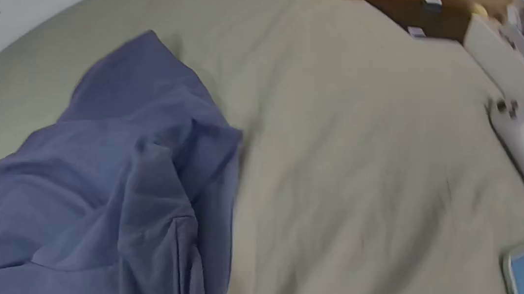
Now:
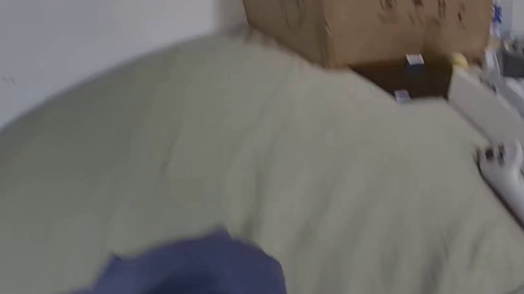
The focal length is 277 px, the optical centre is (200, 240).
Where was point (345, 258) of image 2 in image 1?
[347, 185]
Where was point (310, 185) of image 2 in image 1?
[315, 109]
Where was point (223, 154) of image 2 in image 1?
[225, 72]
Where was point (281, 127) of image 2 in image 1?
[287, 48]
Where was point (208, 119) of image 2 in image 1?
[209, 37]
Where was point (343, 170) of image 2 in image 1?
[349, 97]
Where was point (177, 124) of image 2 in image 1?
[176, 42]
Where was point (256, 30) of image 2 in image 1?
out of view
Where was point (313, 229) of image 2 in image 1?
[316, 153]
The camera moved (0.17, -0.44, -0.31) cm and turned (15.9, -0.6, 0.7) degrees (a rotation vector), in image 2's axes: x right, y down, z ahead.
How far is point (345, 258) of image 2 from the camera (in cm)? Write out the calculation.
Same point in image 1: (347, 185)
Lens distortion: too large to triangulate
Depth: about 21.5 cm
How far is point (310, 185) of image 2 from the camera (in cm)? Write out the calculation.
Same point in image 1: (315, 109)
Lens distortion: too large to triangulate
Depth: about 27.3 cm
